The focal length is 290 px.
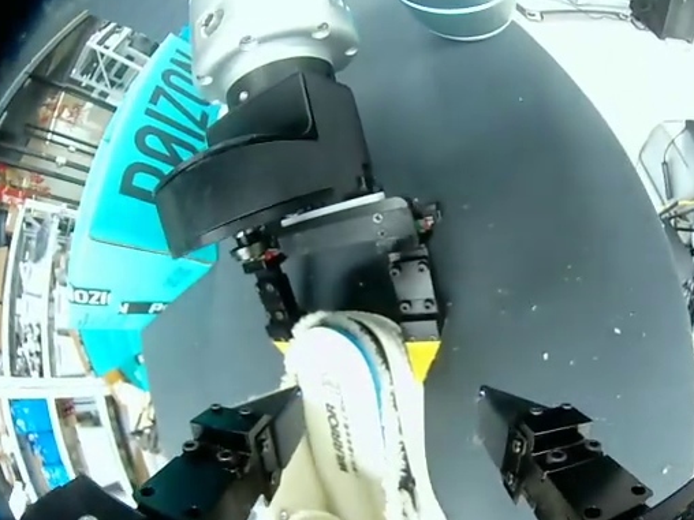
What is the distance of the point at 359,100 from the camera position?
9.57 inches

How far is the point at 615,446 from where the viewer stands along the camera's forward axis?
9.0 cm

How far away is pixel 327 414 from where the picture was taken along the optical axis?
0.149 m

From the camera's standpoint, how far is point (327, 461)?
0.144m

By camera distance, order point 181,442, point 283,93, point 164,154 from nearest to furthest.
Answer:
point 283,93
point 164,154
point 181,442

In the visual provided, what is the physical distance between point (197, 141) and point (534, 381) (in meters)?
0.425

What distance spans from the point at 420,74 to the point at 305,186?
197 mm

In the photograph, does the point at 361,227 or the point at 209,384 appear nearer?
the point at 361,227

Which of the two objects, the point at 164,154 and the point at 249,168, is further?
the point at 164,154

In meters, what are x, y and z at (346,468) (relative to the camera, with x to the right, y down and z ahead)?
(-0.005, 0.121, 0.137)

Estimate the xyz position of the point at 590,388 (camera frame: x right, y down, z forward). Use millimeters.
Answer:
(143, 74, 112)

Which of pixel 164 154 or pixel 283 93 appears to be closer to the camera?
pixel 283 93

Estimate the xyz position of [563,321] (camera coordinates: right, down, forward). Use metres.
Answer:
(0.126, 0.034, 0.131)

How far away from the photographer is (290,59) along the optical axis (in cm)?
11.5

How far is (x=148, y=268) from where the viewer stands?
24.9 centimetres

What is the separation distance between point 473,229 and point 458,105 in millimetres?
107

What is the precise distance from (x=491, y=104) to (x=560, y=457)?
227 millimetres

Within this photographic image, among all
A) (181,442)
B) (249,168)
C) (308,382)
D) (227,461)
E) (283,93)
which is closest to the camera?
(227,461)

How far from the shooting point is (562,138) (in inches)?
5.86

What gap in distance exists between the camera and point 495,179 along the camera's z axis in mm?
169

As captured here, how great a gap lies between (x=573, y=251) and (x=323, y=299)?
0.583 feet

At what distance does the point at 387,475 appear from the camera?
124 millimetres

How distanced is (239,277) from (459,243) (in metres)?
0.207
